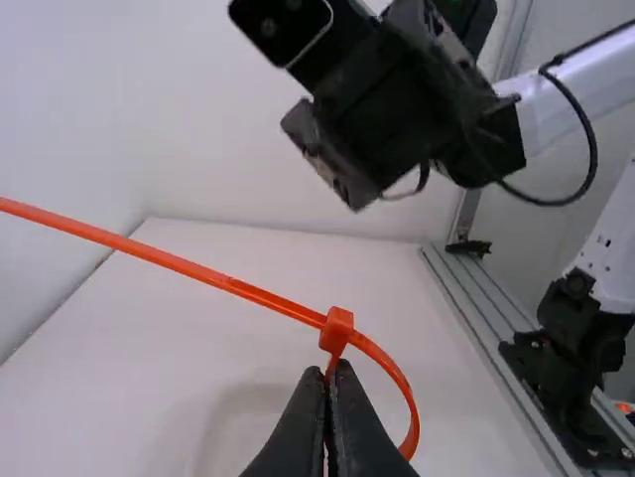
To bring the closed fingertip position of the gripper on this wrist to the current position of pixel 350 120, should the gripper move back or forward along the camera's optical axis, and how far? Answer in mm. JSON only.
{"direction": "forward", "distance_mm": 112}

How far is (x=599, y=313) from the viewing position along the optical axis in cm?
41.5

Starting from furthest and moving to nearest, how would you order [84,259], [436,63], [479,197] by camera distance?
1. [479,197]
2. [84,259]
3. [436,63]

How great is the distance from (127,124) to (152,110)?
0.068m

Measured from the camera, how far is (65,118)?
606 millimetres

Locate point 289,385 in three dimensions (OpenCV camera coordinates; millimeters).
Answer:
(-49, 190, 514)

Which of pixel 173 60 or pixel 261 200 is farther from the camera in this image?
pixel 261 200

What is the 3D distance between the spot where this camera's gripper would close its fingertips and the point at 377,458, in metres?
0.041

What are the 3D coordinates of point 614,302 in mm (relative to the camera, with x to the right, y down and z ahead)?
(306, 64, 406)

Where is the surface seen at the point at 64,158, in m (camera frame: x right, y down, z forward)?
(-0.416, -0.133, 0.610)

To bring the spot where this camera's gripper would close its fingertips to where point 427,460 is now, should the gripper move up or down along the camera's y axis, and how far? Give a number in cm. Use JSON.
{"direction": "down", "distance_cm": 21.3}

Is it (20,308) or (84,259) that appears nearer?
(20,308)

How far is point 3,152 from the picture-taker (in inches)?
18.91

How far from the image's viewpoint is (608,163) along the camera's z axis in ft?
3.101

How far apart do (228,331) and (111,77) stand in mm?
549

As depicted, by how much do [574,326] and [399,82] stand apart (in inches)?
14.88

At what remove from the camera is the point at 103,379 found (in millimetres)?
482

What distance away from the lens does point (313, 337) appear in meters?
0.614

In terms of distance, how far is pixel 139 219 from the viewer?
0.939m

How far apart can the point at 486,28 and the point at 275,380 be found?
17.93 inches

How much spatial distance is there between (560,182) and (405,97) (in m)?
0.948

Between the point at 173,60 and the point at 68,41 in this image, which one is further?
the point at 173,60

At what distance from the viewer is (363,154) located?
212 mm

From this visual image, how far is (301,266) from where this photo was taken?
830 mm

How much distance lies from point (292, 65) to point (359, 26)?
0.042 metres

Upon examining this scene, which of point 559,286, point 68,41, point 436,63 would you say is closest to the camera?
point 436,63

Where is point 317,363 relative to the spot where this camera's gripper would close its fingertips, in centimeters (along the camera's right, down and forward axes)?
(-1.4, 14.0, 46.6)
